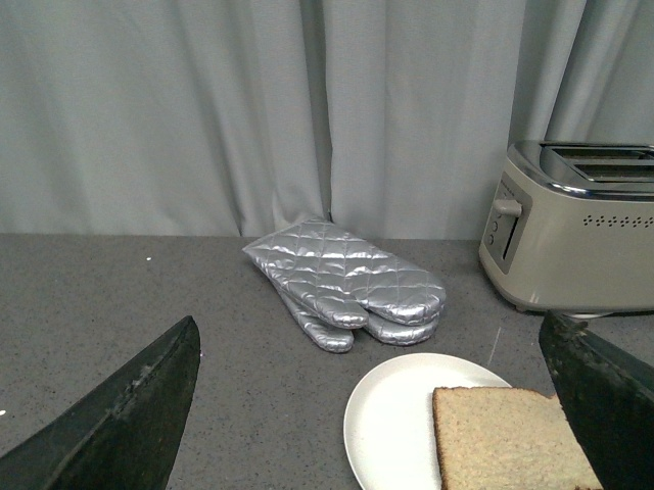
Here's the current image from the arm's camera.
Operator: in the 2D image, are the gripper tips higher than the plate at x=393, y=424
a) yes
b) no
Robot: a
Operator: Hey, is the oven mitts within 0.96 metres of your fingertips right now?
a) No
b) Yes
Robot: b
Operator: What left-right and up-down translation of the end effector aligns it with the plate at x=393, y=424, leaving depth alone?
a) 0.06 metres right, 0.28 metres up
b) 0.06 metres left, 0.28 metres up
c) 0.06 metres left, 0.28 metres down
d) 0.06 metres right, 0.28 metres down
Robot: d
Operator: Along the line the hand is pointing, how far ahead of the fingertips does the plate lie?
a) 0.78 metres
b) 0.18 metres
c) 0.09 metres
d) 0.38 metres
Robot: b
